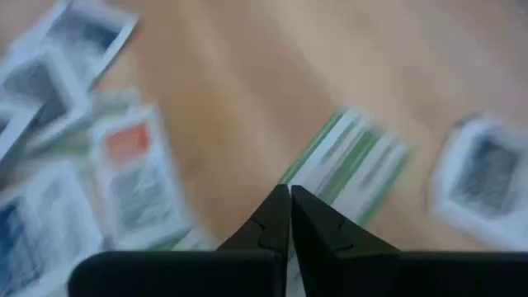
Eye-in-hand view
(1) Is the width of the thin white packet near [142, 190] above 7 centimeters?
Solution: nope
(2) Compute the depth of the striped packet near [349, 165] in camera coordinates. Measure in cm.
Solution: 12.0
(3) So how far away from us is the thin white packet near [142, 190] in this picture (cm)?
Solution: 11.6
